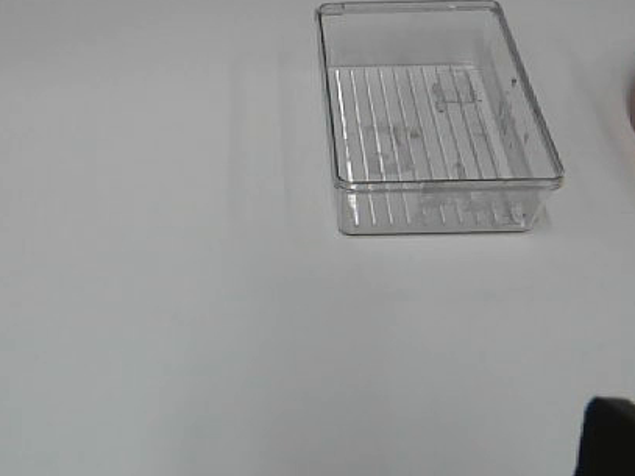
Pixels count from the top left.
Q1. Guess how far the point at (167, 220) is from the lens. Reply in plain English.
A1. The point at (167, 220) appears at a camera distance of 484 mm.

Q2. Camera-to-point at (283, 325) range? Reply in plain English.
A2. The distance from the camera to the point at (283, 325) comes out to 435 mm.

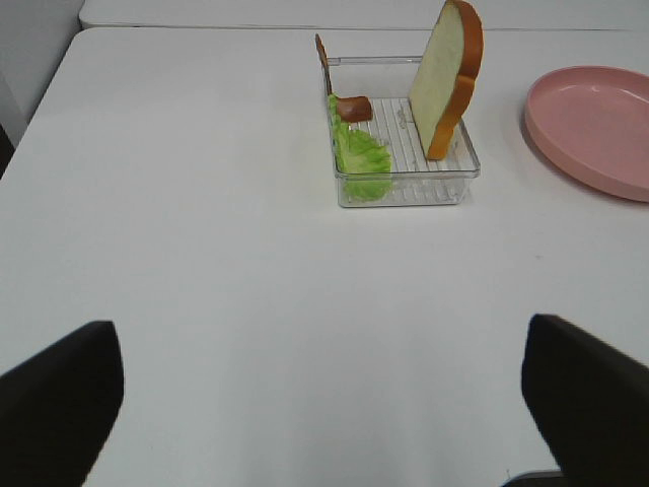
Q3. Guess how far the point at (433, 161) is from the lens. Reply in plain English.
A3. The point at (433, 161) appears at a camera distance of 531 mm.

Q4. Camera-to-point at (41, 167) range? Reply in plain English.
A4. The distance from the camera to the point at (41, 167) comes out to 504 mm.

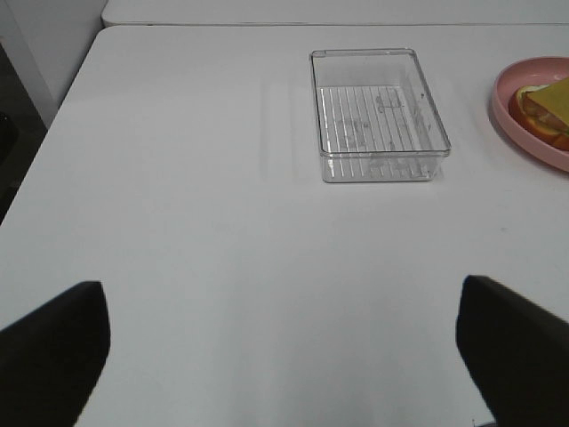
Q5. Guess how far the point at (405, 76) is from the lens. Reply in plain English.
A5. The point at (405, 76) appears at a camera distance of 569 mm.

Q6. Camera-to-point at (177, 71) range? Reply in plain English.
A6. The distance from the camera to the point at (177, 71) comes out to 615 mm.

